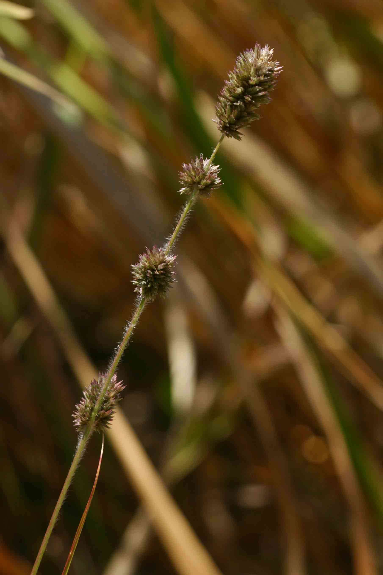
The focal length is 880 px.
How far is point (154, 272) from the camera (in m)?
0.18
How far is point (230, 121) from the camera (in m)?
0.18
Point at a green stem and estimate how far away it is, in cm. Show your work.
Location: (109, 375)
Opposite edges: (34, 572), (223, 134)
Apparent span = √((223 - 34)² + (572 - 134)²) = 477 px
Actual span ≈ 9.0 cm
Depth = focal length × actual span / apparent span = 880 × 9.0 / 477 = 16.6 cm
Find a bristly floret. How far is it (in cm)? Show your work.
Location: (246, 90)
Opposite edges: (224, 133), (268, 47)
Apparent span = √((268 - 224)² + (133 - 47)²) = 97 px
Actual span ≈ 2.0 cm
Depth = focal length × actual span / apparent span = 880 × 2.0 / 97 = 18.1 cm
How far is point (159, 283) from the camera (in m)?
0.18
